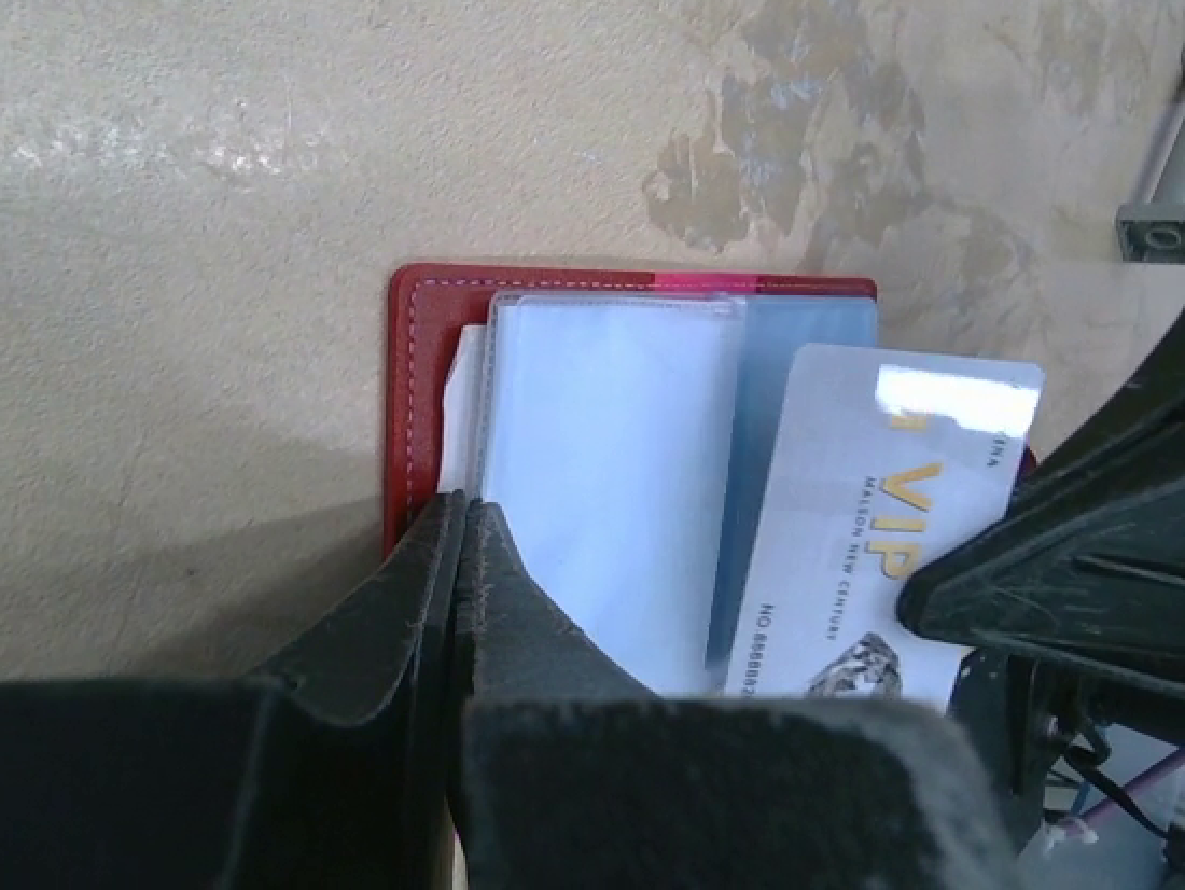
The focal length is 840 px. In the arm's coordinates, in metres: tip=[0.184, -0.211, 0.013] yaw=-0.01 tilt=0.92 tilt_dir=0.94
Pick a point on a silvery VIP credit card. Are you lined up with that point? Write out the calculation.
Silvery VIP credit card: pixel (899, 442)
Where the gripper would land if it went straight down: (443, 510)
Offset right in the image ~ 0.086 m
Offset up in the image ~ 0.009 m
Image right, in the arm's axes = (cos(yaw), sin(yaw)) = (cos(-0.01), sin(-0.01)) = (1.000, -0.010)
Image up, in the arm's axes = (-sin(yaw), cos(yaw)) = (0.010, 1.000)
Move = offset right * image right + offset up * image up = 0.086 * (1.000, -0.010) + 0.009 * (0.010, 1.000) = (0.086, 0.008) m
Target = tip + move = (0.184, -0.211) + (0.086, 0.008) = (0.270, -0.203) m
Length of the move = sqrt(0.086**2 + 0.008**2) = 0.086 m
Lined up (within 0.02 m)? 0.086 >= 0.02, so no
